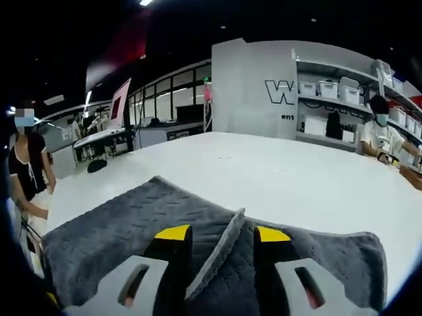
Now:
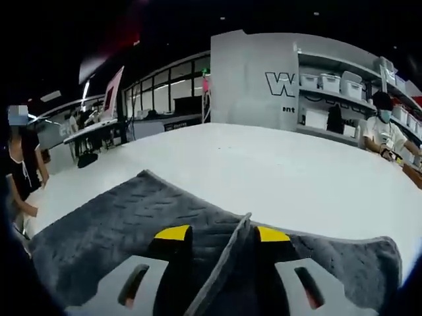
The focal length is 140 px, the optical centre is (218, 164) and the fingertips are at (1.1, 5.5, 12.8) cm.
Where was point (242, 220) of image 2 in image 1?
[236, 214]
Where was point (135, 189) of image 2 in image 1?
[148, 192]
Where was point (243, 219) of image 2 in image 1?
[238, 213]
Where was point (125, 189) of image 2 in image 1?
[139, 192]
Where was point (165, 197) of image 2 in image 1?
[175, 198]
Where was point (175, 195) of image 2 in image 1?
[183, 197]
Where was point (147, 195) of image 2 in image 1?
[159, 197]
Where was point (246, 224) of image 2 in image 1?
[240, 218]
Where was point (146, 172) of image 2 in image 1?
[157, 178]
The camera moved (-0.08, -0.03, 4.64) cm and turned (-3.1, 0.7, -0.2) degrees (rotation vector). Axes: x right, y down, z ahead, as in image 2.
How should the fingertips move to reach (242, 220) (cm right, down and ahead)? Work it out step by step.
Match in image 1: (236, 214)
Lens distortion: small
Corrected for the turn = (236, 214) rotated by (3.1, -0.7, 0.2) degrees = (234, 206)
Shift in y = 206 - 220 = -14 px
Pixels from centre = 206 - 164 = 42 px
Depth = (focal length * move down - pixels from centre * move ahead) / shift = (140 * (-0.03) - 42 * 4.64) / (-14) = (-4.2 - 194.88) / (-14) = -199.08 / (-14) = 14.2 cm
Right of the camera: about 2.6 cm
Down from the camera: about 6.1 cm
Offset = (right, down, depth) - fingertips = (2.6, 6.1, 14.2) - (1.1, 5.5, 12.8) = (1.5, 0.6, 1.4) cm
If I closed now, would that point be between the fingertips? maybe
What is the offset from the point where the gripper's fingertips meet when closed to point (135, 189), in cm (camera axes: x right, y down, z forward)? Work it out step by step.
Match in image 1: (148, 192)
Lens distortion: too large to triangulate
Estimated depth: about 20.7 cm
Right of the camera: about -14.3 cm
Down from the camera: about 4.4 cm
Offset = (right, down, depth) - fingertips = (-14.3, 4.4, 20.7) - (1.1, 5.5, 12.8) = (-15.4, -1.1, 7.9) cm
If I closed now, would that point be between the fingertips? no
